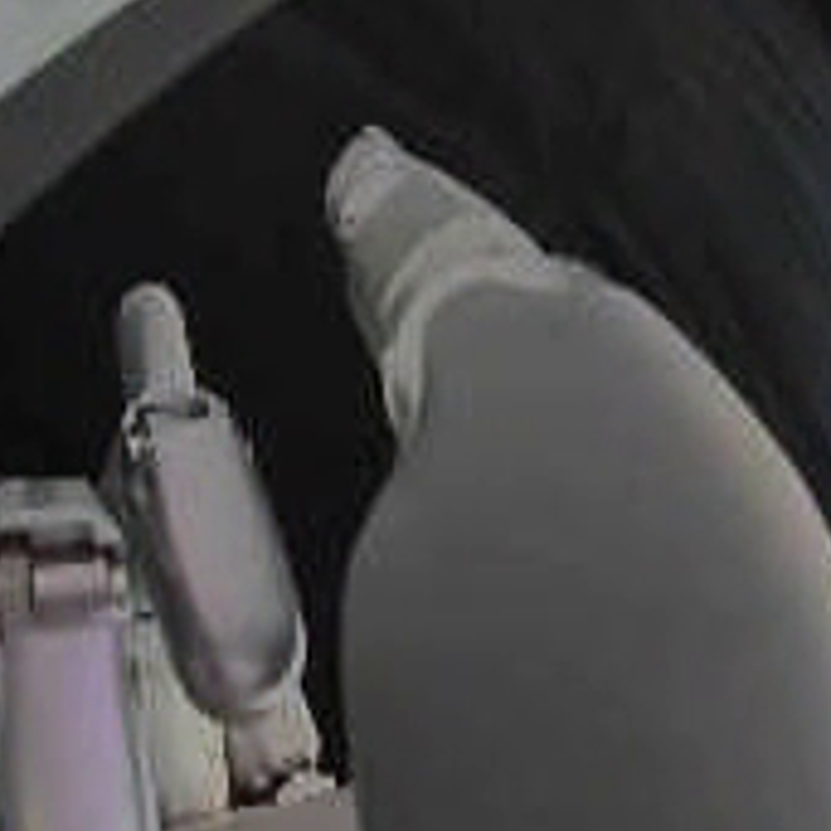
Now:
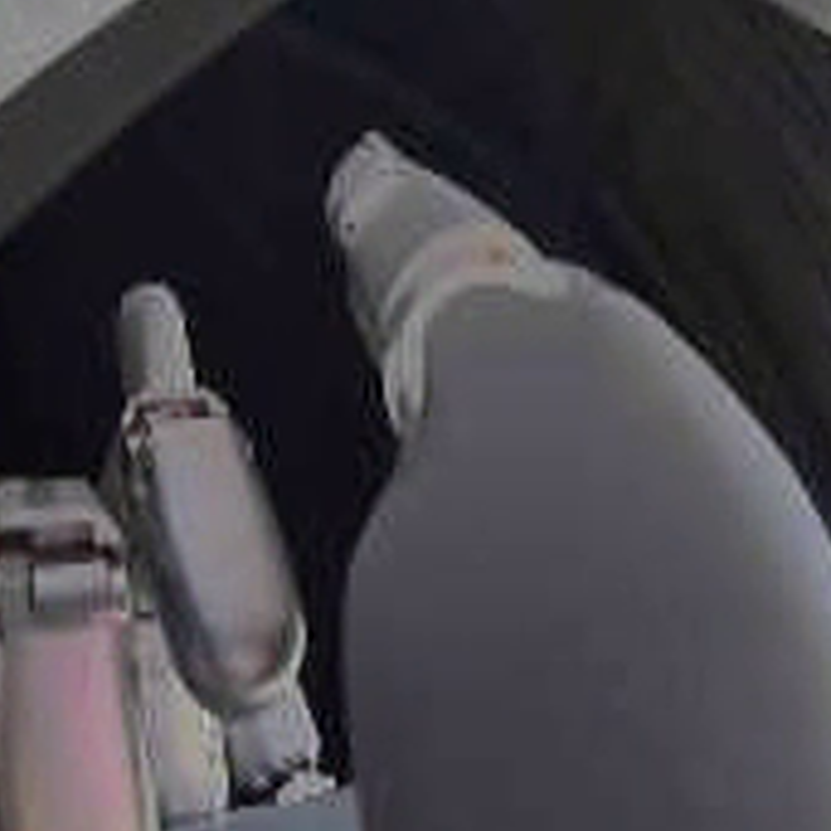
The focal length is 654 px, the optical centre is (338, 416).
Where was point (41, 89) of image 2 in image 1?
[40, 87]
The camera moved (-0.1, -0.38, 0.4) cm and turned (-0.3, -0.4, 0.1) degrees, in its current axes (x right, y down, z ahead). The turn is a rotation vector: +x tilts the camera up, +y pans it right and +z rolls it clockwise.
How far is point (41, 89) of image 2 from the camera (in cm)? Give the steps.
In image 1: (40, 87)
Lens distortion: too large to triangulate
Depth ≈ 23.5 cm
